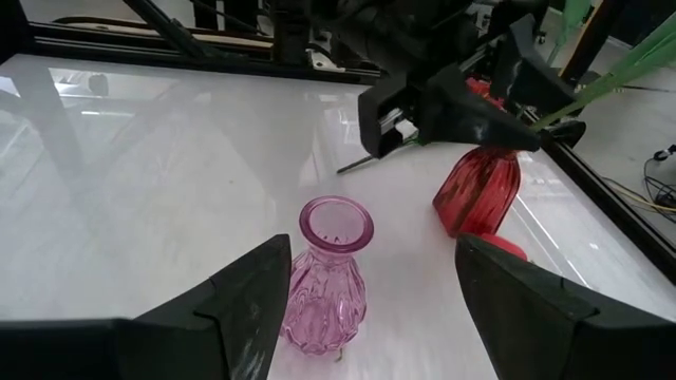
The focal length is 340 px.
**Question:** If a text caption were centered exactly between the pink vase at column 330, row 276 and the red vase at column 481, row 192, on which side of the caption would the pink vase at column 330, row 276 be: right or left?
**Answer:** left

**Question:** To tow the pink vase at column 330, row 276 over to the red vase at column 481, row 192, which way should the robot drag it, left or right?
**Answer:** right

